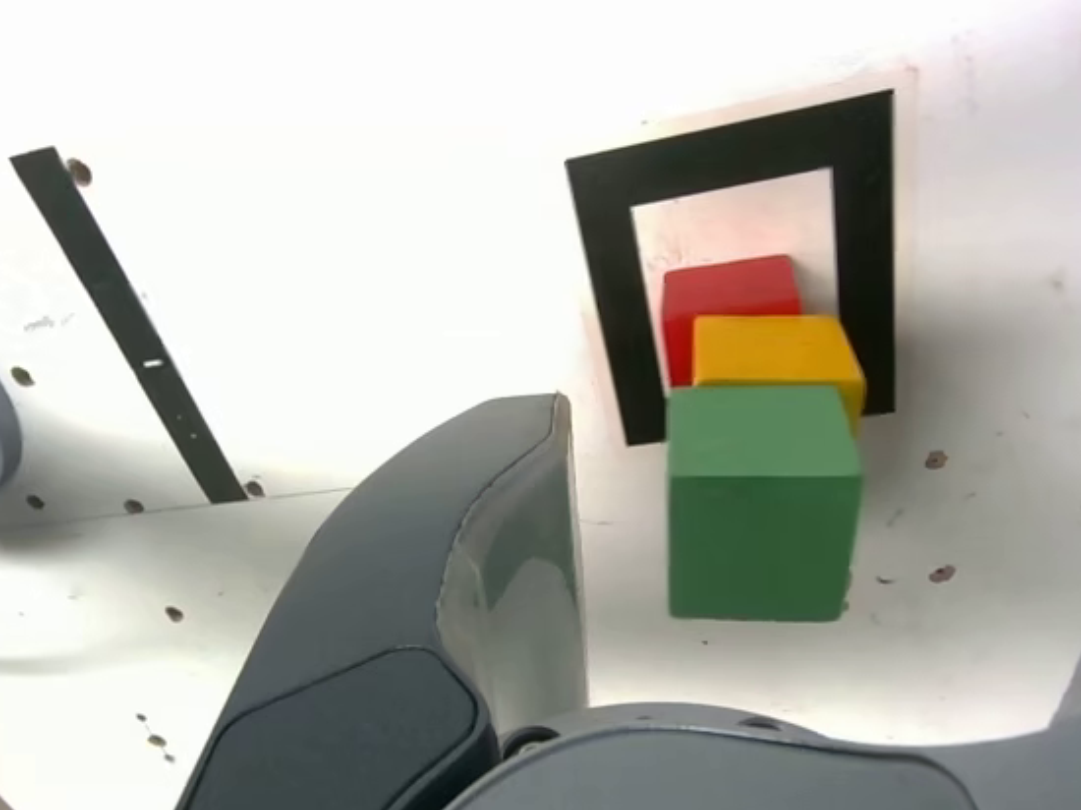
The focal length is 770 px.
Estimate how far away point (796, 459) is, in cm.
16.0
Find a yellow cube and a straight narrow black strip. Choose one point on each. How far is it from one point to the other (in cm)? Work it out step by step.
Yellow cube: at (783, 348), depth ≈ 19.8 cm
Straight narrow black strip: at (40, 168), depth ≈ 26.6 cm
Difference in the image plane ≈ 25.1 cm
Depth difference = 26.6 - 19.8 = 6.8 cm
Distance = sqrt(difference in the image plane^2 + depth difference^2) = sqrt(25.1^2 + 6.8^2) = 26.0 cm
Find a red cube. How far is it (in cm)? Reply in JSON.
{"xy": [751, 286], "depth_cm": 23.0}
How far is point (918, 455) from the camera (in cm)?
28.1
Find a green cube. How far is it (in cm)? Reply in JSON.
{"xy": [791, 480], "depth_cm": 15.6}
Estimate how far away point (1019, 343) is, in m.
0.25
